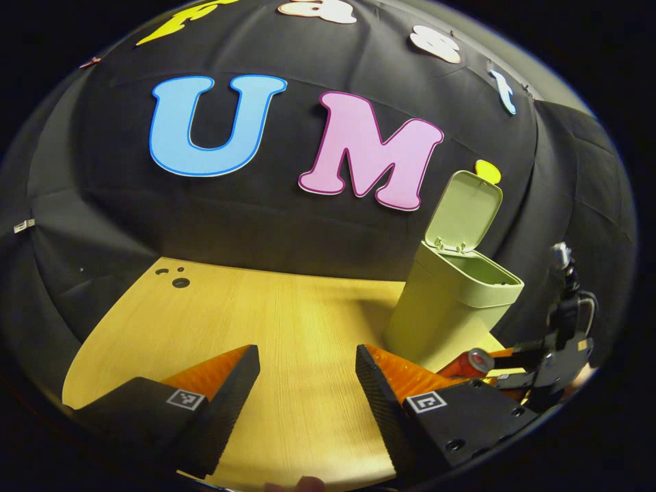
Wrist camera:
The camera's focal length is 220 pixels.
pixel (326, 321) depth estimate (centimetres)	52.1
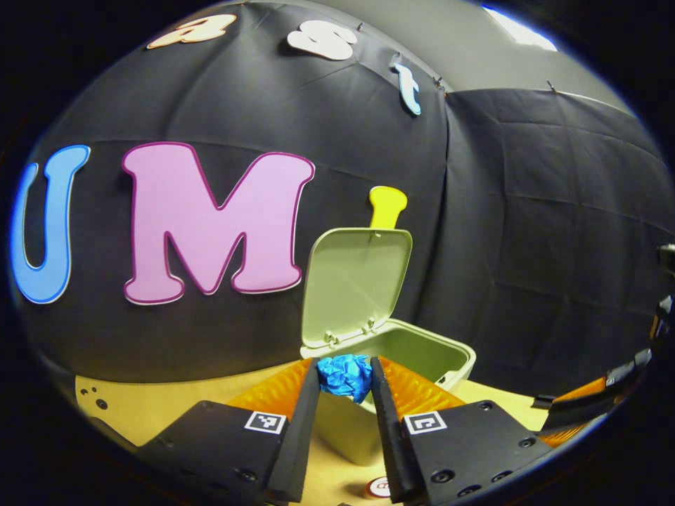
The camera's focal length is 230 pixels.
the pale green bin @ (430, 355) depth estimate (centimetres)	33.2
